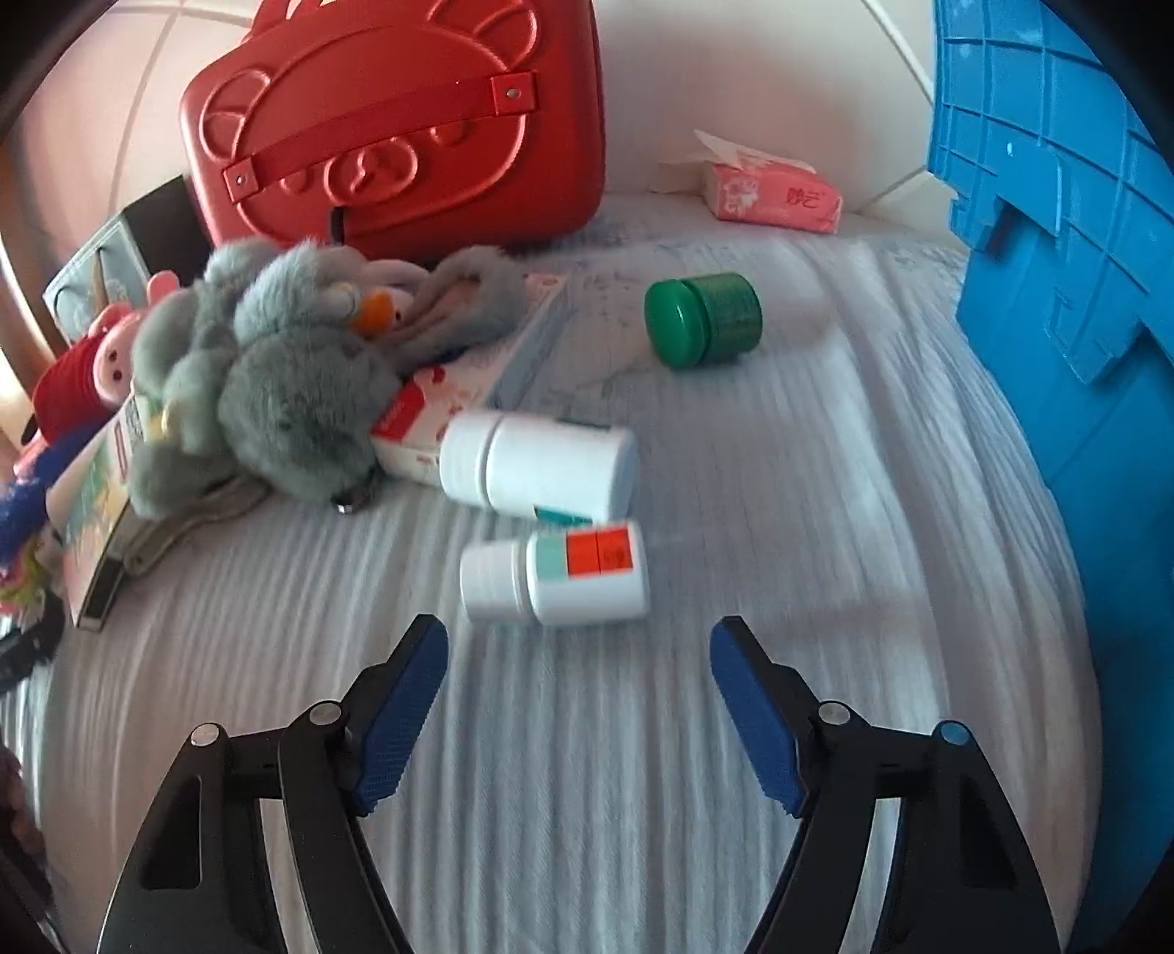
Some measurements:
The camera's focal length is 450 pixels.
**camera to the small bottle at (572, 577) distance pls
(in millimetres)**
Roughly 112 millimetres.

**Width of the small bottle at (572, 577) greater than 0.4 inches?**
Yep.

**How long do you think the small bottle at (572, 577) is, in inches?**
1.9 inches.

